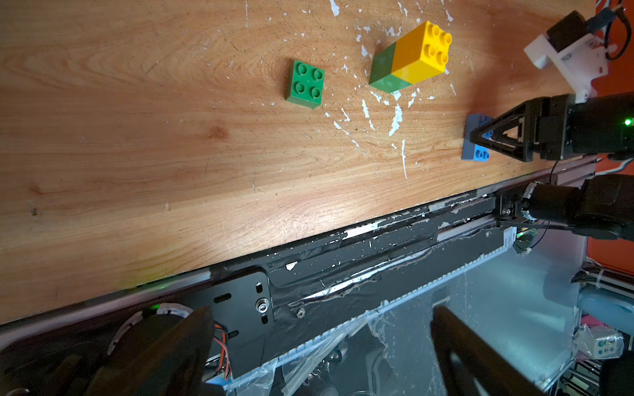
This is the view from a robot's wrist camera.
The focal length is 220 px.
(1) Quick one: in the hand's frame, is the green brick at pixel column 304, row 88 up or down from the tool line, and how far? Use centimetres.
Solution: It's 7.5 cm up.
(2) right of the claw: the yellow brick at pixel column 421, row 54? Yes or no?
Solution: yes
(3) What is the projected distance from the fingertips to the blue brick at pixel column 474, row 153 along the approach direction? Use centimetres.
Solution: About 25.3 cm along the axis.
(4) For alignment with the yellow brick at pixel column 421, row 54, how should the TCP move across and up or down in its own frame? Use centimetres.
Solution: You'd move 8.9 cm right and 10.1 cm up.
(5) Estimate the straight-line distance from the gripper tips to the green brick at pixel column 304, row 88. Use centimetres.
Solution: Around 18.0 cm, I'd say.
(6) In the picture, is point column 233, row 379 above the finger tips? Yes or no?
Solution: No.
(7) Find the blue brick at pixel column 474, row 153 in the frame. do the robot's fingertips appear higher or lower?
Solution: The robot's fingertips are lower in the frame.
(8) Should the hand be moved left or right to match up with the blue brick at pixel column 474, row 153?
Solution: right
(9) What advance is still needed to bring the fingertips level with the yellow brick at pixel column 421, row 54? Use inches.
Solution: 6.4 in along the approach axis.
